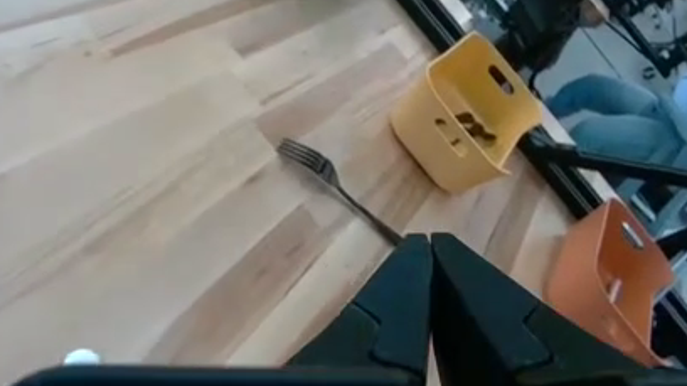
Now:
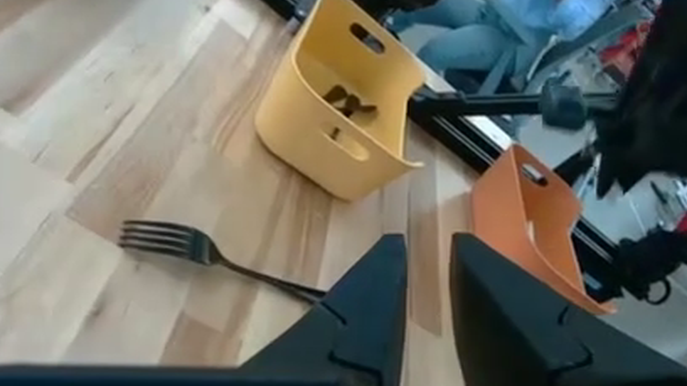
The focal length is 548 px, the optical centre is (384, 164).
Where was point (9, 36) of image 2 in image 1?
[252, 14]
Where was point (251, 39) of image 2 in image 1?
[409, 60]
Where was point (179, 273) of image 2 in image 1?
[308, 181]
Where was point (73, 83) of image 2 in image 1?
[279, 51]
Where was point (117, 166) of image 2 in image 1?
[290, 106]
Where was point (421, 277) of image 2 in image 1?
hidden
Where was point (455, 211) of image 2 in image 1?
[544, 242]
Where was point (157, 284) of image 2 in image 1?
[292, 182]
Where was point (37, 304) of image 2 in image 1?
[223, 160]
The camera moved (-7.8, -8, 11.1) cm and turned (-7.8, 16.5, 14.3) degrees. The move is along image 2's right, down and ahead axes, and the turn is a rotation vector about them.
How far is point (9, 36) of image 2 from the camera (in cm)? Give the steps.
In image 1: (252, 14)
Lens distortion: small
With the camera's turn undone = (252, 14) rotated by (7.8, -16.5, -14.3) degrees = (5, -29)
Shift in y = -29 - 36 = -65 px
Pixels from centre = -29 - 164 = -193 px
Depth = (focal length · move down - pixels from centre · move ahead) / shift = (548 · (-8) - (-193) · 11.1) / (-65) = (-4384 - (-2142.3)) / (-65) = -2241.7 / (-65) = 34.5 cm
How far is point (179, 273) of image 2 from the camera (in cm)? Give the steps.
In image 1: (308, 181)
Lens distortion: small
With the camera's turn undone = (308, 181) rotated by (7.8, -16.5, -14.3) degrees = (134, 146)
Shift in y = 146 - 273 = -127 px
Pixels from centre = 146 - 164 = -18 px
Depth = (focal length · move down - pixels from centre · move ahead) / shift = (548 · (-8) - (-18) · 11.1) / (-127) = (-4384 - (-199.8)) / (-127) = -4184.2 / (-127) = 32.9 cm
